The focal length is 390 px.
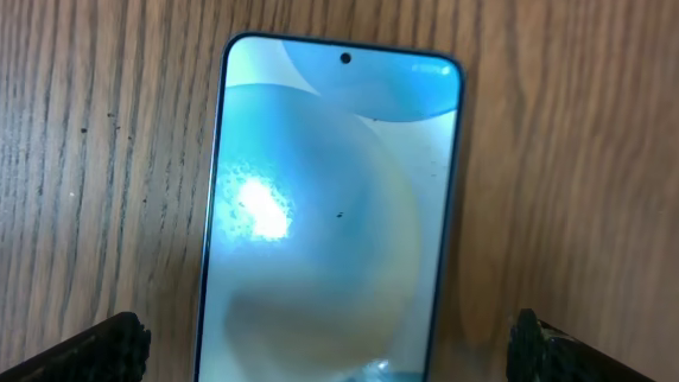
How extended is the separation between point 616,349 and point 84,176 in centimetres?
19.3

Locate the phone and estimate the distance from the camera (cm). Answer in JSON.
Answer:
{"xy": [331, 223], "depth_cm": 12.0}

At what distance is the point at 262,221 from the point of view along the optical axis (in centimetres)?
11.9

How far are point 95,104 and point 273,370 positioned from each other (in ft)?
0.339

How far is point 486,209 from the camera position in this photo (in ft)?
0.431

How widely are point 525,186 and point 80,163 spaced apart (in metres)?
0.148

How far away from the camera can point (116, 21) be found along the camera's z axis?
0.123 meters

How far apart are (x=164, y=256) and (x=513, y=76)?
0.131 meters

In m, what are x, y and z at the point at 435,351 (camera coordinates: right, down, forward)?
(0.033, 0.056, 0.132)

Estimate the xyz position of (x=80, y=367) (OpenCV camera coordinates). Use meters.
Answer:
(-0.050, 0.034, 0.072)

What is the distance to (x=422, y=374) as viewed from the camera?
123 millimetres

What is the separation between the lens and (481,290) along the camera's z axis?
0.434ft

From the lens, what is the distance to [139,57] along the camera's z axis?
12.4cm

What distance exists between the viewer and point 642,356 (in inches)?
5.42

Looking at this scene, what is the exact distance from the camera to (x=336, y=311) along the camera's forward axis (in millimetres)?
122
